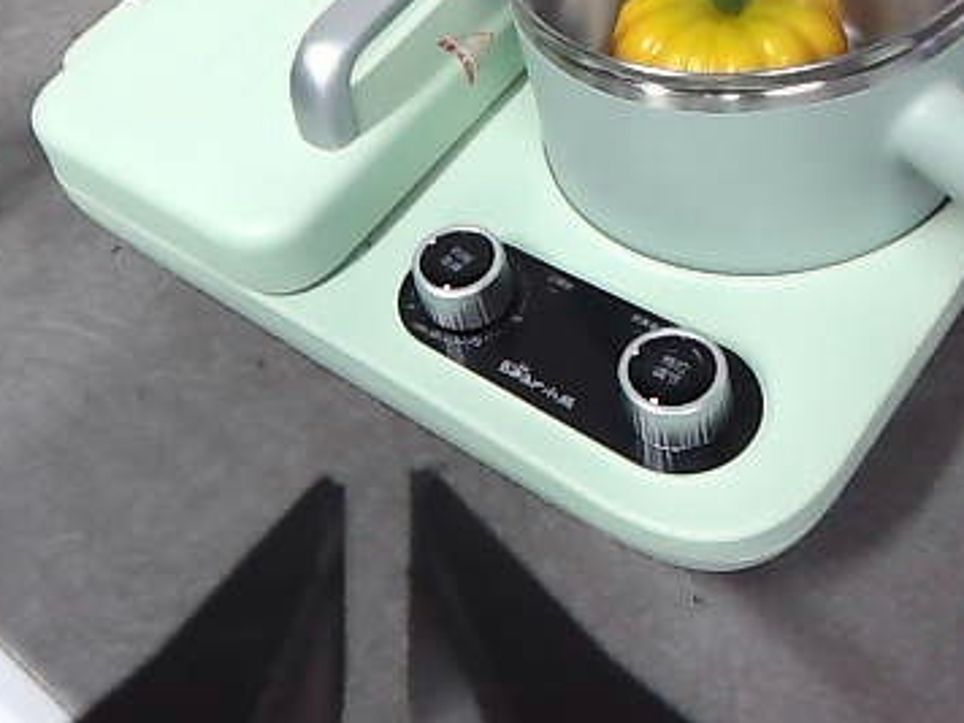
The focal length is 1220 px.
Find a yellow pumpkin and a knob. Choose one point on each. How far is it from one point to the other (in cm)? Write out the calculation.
Yellow pumpkin: at (732, 12), depth: about 42.1 cm
Knob: at (461, 269), depth: about 41.7 cm
Offset in the image plane: about 12.9 cm
Depth offset = 42.1 - 41.7 = 0.4 cm
Total distance = sqrt(offset in the image plane^2 + depth offset^2) = sqrt(12.9^2 + 0.4^2) = 12.9 cm
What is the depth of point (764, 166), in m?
0.369
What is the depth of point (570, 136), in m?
0.412
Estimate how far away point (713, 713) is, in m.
0.375
